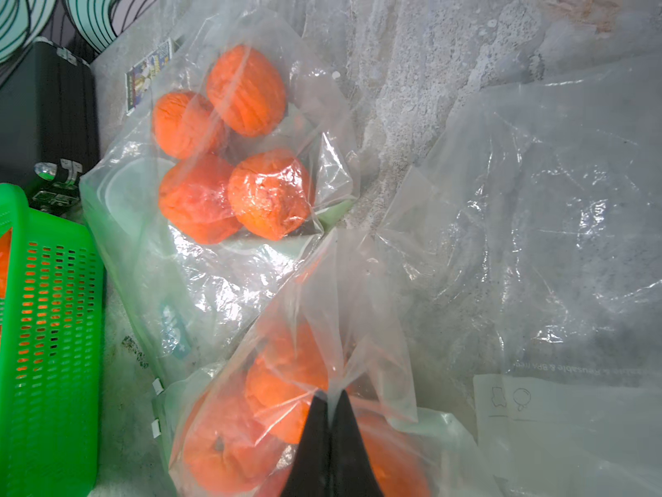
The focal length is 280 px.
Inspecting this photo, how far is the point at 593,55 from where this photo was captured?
17.6 centimetres

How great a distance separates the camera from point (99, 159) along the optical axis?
0.395 m

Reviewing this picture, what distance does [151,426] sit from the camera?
0.970ft

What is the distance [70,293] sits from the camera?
31.3cm

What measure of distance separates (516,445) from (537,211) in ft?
0.439

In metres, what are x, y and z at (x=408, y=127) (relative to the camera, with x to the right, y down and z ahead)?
(0.059, -0.085, 0.213)

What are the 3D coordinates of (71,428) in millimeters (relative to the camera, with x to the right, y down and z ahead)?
(-288, 186, 302)

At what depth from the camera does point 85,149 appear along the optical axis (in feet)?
1.243

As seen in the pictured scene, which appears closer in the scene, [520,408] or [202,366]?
[520,408]

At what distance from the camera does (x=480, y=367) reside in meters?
0.182

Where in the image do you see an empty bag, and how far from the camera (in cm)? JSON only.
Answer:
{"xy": [566, 214], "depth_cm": 17.2}

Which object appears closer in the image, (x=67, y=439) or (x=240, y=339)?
(x=240, y=339)

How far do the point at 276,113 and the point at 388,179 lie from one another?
0.111 meters

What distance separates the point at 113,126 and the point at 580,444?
574 millimetres

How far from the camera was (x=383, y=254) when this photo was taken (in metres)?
0.211

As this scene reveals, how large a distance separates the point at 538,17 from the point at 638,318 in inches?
7.31

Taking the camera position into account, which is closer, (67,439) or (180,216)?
(180,216)

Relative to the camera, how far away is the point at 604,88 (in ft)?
0.562
